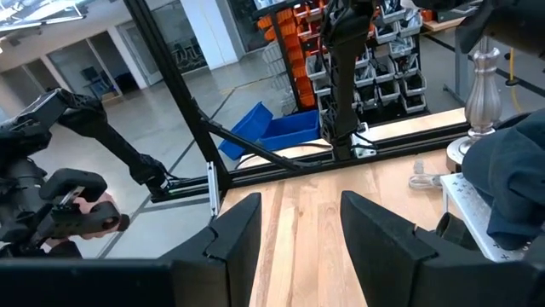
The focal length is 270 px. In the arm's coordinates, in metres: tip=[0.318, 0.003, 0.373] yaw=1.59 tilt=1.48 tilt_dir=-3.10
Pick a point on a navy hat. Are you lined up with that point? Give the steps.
Navy hat: pixel (504, 160)
Spot straight below the gripper: below the image
Error right in the image ~ 0.184 m
Error up in the image ~ 0.140 m
Image right, in the arm's axes = (cos(yaw), sin(yaw)) = (cos(1.59), sin(1.59)) = (-0.019, 1.000)
Image up, in the arm's axes = (-sin(yaw), cos(yaw)) = (-1.000, -0.019)
Move = error right * image right + error up * image up = 0.184 * (-0.019, 1.000) + 0.140 * (-1.000, -0.019) = (-0.143, 0.181) m
Target = tip + move = (0.318, 0.003) + (-0.143, 0.181) = (0.175, 0.184) m
Length of the move = sqrt((-0.143)**2 + 0.181**2) = 0.231 m
Lined up (within 0.02 m)? 0.231 >= 0.02, so no
